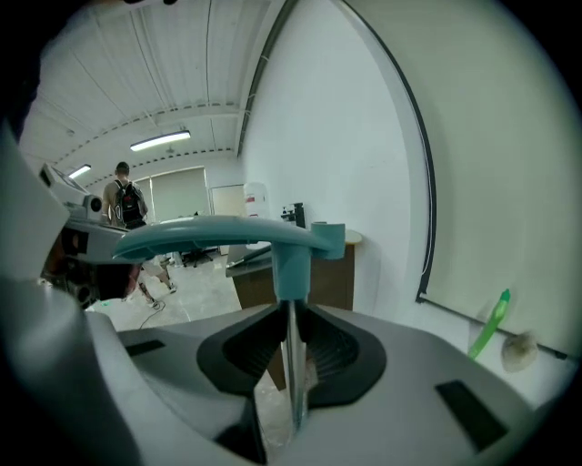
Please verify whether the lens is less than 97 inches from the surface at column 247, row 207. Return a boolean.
true
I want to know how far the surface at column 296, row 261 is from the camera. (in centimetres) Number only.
8.2
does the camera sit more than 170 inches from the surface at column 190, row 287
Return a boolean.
false
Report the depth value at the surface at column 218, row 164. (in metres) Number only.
3.636
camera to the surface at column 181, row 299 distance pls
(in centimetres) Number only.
164.4
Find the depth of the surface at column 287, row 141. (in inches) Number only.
36.9
